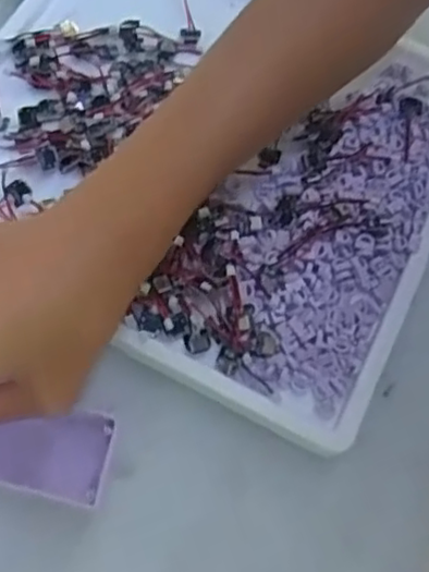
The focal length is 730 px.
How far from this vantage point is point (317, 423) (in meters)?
0.35

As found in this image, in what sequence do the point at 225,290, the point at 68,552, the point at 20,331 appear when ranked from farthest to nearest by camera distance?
the point at 225,290 > the point at 68,552 > the point at 20,331

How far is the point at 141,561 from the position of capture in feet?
1.11

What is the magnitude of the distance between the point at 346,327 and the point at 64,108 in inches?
7.58

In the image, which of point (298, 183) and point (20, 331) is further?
point (298, 183)

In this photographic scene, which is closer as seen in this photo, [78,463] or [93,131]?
[78,463]

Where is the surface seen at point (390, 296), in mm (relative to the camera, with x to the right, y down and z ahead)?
(88, 5, 383)

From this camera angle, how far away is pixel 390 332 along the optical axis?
37.6 cm

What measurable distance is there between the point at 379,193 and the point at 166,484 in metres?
0.19

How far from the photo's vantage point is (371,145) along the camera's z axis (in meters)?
0.41

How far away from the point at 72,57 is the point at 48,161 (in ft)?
0.24

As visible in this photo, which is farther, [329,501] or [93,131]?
[93,131]

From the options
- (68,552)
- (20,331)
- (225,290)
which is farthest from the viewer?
(225,290)

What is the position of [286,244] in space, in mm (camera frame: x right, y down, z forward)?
(36, -21, 381)

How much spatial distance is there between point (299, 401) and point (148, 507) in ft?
0.29

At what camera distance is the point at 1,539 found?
330 millimetres

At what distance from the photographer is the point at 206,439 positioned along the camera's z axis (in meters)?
0.36

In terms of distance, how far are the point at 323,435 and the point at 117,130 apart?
7.61 inches

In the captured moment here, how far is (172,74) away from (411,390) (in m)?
0.22

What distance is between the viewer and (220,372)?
1.161 ft

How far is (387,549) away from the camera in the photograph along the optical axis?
0.35m

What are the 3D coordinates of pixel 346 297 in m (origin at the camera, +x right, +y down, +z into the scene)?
(0.066, 0.006, 0.381)

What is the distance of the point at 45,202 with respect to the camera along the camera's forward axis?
38.1cm
